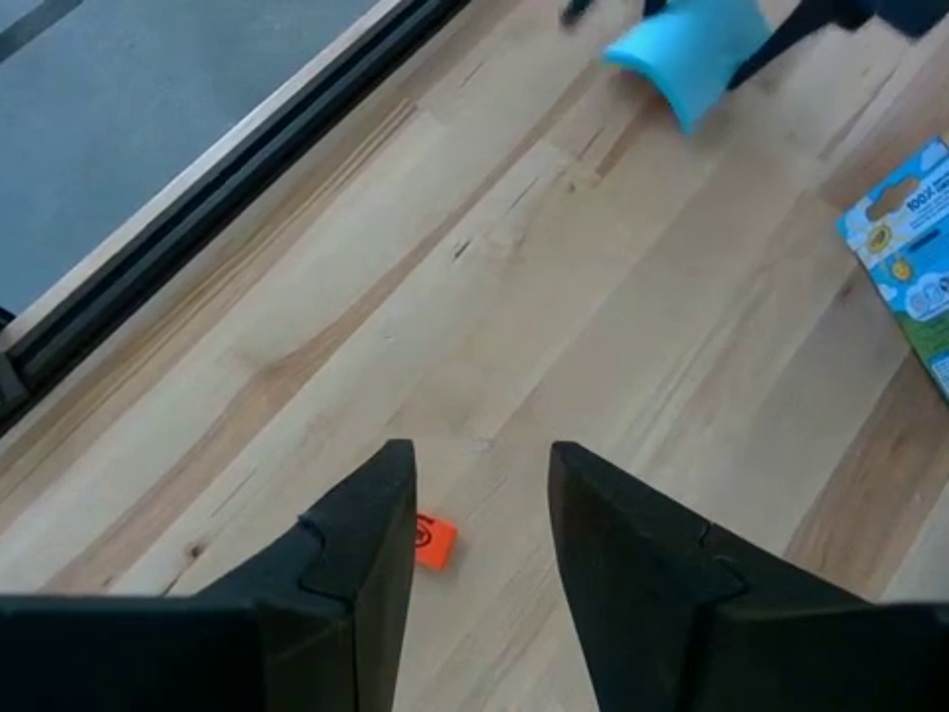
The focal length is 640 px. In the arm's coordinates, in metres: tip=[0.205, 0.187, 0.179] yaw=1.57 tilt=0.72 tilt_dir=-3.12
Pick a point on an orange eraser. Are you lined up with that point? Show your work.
Orange eraser: at (437, 533)
Spot straight below the gripper: (466, 562)
Gap right in the picture: about -0.013 m
Gap up in the picture: about 0.012 m
Picture right, in the arm's axes = (cos(yaw), sin(yaw)) = (cos(1.57), sin(1.57)) = (0.001, 1.000)
Picture up, in the arm's axes = (-sin(yaw), cos(yaw)) = (-1.000, 0.001)
Move = gap right * picture right + gap up * picture up = -0.013 * (0.001, 1.000) + 0.012 * (-1.000, 0.001) = (-0.012, -0.013) m
Target = tip + move = (0.205, 0.187) + (-0.012, -0.013) = (0.193, 0.174) m
Length of the move = sqrt((-0.012)^2 + (-0.013)^2) = 0.018 m
Lined up (within 0.02 m)? 0.018 < 0.02, so yes
